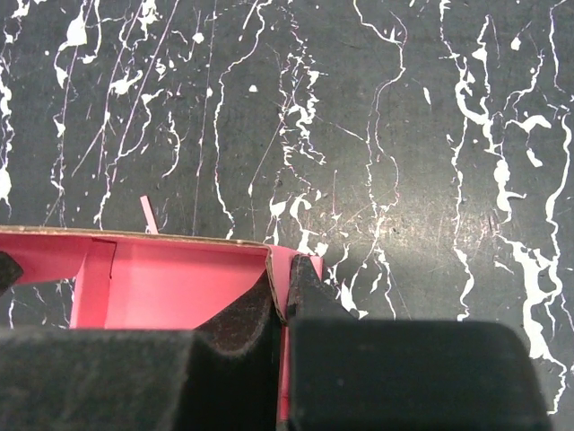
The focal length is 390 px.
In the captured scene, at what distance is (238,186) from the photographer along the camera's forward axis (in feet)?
0.76

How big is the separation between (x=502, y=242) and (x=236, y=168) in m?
0.16

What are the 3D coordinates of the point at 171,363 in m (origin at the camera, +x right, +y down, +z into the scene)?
(-0.009, 0.012, 0.032)

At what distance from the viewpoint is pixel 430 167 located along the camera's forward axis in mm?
216

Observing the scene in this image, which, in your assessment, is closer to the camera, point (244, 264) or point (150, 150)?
point (244, 264)

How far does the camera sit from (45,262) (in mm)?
181

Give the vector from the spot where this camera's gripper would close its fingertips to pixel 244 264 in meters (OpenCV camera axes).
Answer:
(-0.024, 0.007, 0.060)

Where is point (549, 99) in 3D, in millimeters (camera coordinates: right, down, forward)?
(149, -66, 211)

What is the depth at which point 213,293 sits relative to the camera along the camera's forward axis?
20.9 centimetres

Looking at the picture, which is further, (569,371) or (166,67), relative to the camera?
(166,67)

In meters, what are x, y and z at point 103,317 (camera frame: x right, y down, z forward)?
(-0.095, 0.053, 0.207)

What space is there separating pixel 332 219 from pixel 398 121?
6.8cm

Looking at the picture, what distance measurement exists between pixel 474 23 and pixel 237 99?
14.7cm

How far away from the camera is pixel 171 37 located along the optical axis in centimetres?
24.6

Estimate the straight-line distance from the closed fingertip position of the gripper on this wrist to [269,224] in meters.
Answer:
0.08

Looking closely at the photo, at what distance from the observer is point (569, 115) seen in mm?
209

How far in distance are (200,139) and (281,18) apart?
0.09m

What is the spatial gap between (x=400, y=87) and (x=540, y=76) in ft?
0.26

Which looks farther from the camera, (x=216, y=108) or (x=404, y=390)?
(x=216, y=108)

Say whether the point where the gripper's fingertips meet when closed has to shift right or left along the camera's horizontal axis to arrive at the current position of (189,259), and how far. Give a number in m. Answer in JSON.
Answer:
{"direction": "left", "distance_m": 0.053}

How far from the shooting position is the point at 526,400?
0.094 feet

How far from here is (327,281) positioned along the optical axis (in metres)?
0.22

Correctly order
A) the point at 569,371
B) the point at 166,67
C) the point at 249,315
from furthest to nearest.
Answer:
the point at 166,67 → the point at 569,371 → the point at 249,315

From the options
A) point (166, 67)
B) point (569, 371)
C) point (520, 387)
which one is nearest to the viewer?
point (520, 387)

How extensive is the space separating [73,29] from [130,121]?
0.244ft

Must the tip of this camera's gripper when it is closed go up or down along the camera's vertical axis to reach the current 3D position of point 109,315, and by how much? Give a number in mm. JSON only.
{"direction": "down", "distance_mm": 33}

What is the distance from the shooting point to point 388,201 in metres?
0.22
